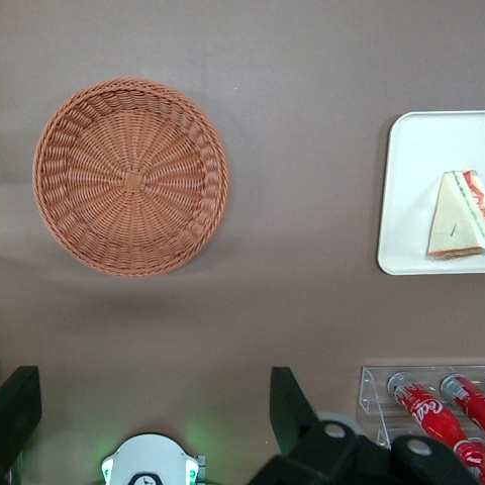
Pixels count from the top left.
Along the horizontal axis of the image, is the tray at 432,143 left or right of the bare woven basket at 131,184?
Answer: right
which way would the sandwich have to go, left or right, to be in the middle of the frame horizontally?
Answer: left
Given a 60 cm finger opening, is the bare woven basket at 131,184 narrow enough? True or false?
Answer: true
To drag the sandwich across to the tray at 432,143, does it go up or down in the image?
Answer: up
